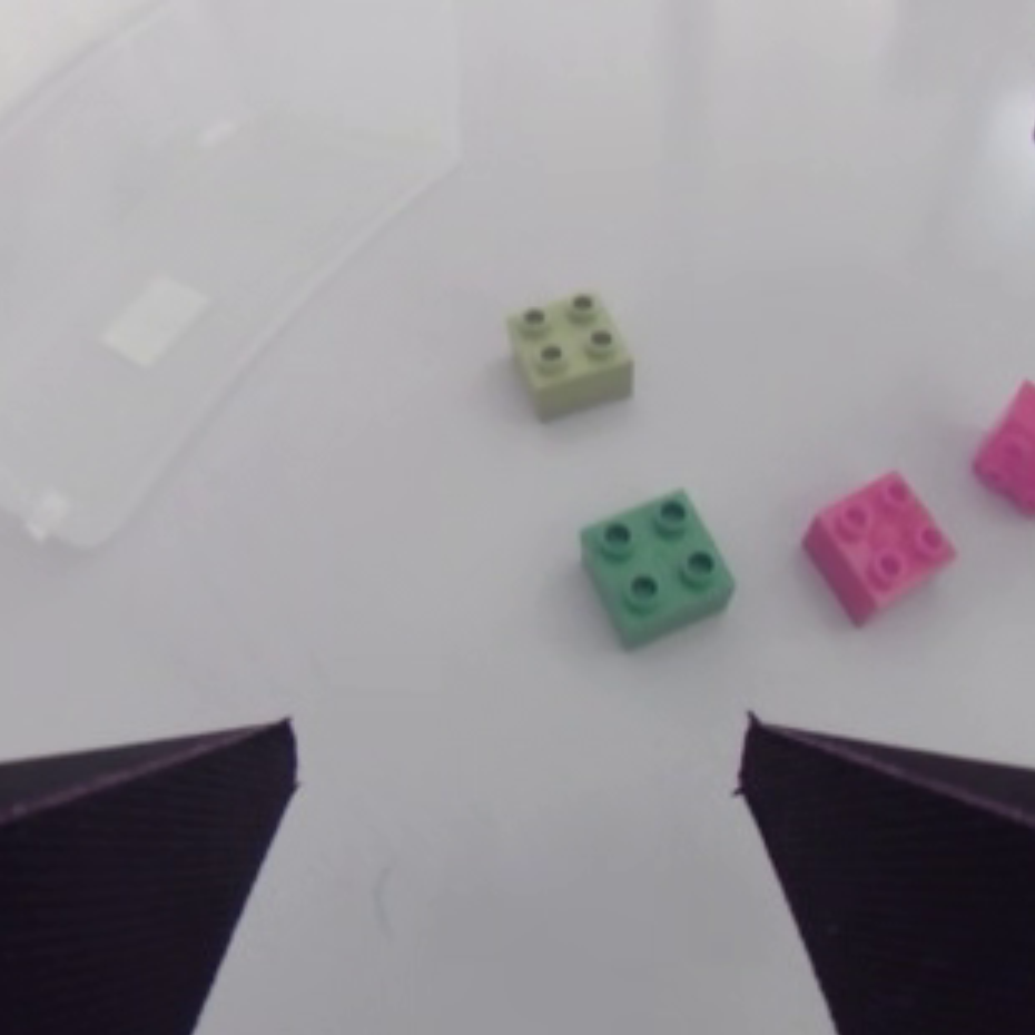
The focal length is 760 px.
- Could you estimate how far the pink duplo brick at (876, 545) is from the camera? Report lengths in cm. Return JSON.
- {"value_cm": 19.0}
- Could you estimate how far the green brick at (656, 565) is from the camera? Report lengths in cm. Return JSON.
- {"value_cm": 19.3}
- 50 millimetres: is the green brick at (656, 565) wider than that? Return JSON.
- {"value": false}
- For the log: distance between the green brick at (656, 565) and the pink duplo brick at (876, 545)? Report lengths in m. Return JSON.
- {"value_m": 0.062}
